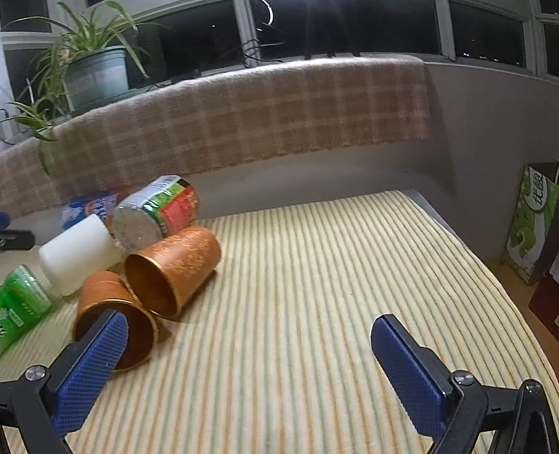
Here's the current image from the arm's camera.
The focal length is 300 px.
The striped mat at pixel <292, 276> is at a depth of 11.9 inches.
The actual distance between the striped mat at pixel <292, 276> and point <124, 83> is close to 19.8 inches.
The image puts point <417, 88> at a depth of 14.9 inches.
Of point <464, 246> and point <367, 166>, the camera is closer to point <464, 246>.
The z-distance from the camera to point <188, 331> is 9.8 inches.
Between point <136, 198> and point <301, 84>, the nearer to the camera turns out to be point <136, 198>.
